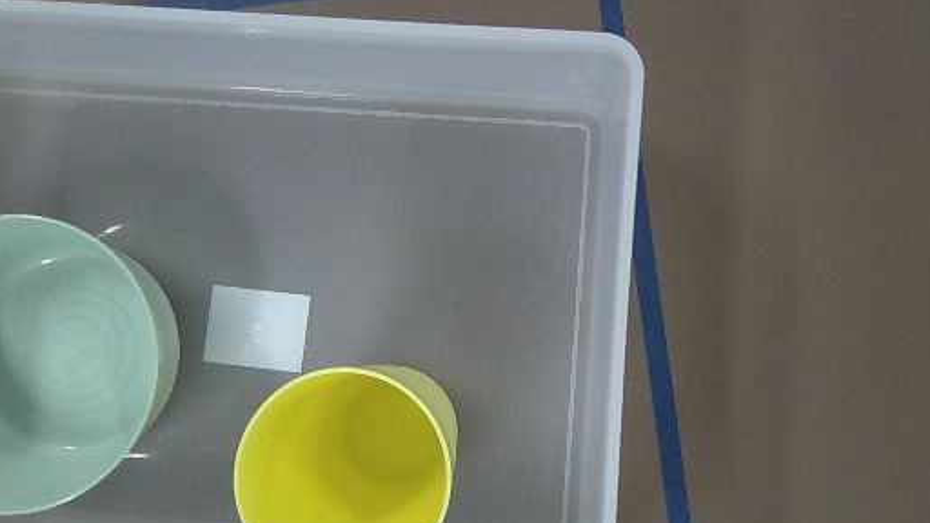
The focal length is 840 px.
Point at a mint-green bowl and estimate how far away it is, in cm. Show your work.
Location: (66, 364)
Edges: (81, 231), (81, 494)
Size in pixels = 494 − 231 = 263 px
Real size ≈ 11.3 cm
Depth = focal length × real size / size in pixels = 840 × 11.3 / 263 = 36.1 cm
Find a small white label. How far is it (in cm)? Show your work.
Location: (258, 324)
Edges: (207, 324), (306, 335)
Size in pixels = √((306 − 207)² + (335 − 324)²) = 100 px
Real size ≈ 4.6 cm
Depth = focal length × real size / size in pixels = 840 × 4.6 / 100 = 38.6 cm
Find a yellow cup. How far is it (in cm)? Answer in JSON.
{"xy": [344, 474], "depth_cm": 36.5}
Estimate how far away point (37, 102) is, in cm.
39.5
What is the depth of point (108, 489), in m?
0.38
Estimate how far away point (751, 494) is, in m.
0.38
